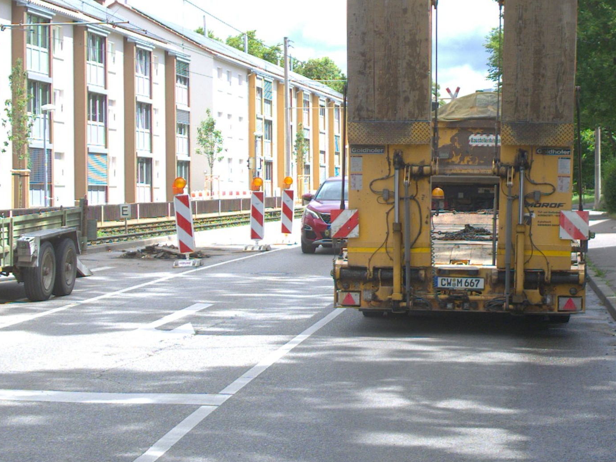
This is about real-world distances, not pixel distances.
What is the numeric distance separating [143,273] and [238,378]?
511 inches

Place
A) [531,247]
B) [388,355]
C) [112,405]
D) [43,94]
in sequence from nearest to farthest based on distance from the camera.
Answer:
[112,405] < [388,355] < [531,247] < [43,94]

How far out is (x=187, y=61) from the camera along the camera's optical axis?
260ft

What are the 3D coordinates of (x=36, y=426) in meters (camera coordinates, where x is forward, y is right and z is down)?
(9.66, -1.71, 1.23)

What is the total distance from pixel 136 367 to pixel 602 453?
4.99m

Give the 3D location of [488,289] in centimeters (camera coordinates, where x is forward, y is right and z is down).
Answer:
(1501, 177, 57)

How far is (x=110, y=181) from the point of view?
6718cm

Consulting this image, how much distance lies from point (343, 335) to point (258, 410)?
4949mm

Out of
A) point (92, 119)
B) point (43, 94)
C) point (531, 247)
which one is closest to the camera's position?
point (531, 247)

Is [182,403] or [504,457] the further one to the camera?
[182,403]

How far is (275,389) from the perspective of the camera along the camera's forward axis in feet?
37.7

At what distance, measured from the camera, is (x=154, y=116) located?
7421 cm

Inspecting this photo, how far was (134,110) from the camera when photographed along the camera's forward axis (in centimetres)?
7206

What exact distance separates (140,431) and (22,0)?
50834 millimetres

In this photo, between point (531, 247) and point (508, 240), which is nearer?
point (531, 247)

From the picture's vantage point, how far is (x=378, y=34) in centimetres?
1471

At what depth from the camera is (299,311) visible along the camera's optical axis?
60.2ft

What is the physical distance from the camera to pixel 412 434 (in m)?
9.51

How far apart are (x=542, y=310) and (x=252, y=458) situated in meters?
6.77

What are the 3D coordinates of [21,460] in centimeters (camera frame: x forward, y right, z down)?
(865, -162, 129)

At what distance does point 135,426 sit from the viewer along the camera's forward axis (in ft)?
32.0

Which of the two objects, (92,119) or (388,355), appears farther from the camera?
(92,119)

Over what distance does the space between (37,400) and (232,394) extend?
142 cm
